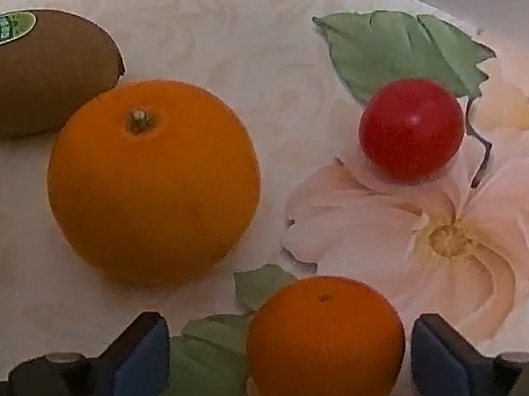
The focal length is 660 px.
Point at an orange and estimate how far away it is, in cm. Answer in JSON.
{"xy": [153, 169], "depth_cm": 15.9}
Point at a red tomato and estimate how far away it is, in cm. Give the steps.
Location: (411, 122)
Opposite edges: (375, 165), (449, 91)
Size in the image = sqrt((449 - 375)^2 + (165 - 91)^2) = 105 px
Physical size ≈ 3.3 cm
Depth = focal length * physical size / size in the image = 660 * 3.3 / 105 = 20.7 cm
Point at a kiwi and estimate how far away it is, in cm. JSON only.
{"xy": [21, 70], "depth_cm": 20.2}
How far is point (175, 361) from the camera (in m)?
0.167
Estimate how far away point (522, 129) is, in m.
0.214
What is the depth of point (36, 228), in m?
0.196
